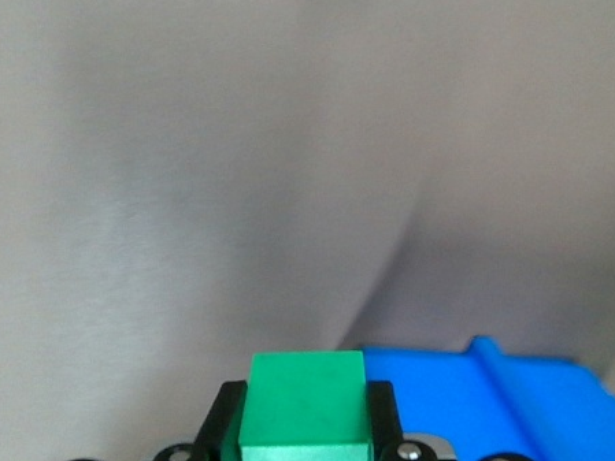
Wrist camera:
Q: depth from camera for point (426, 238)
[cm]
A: Around 37.4 centimetres.
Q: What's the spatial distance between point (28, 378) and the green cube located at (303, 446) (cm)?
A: Around 30.7 centimetres.
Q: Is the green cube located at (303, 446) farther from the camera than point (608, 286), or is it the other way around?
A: Point (608, 286).
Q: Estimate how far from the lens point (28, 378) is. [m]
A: Around 0.376 metres.
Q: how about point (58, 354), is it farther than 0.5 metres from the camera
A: No.
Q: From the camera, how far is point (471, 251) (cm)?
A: Around 38.7 centimetres.
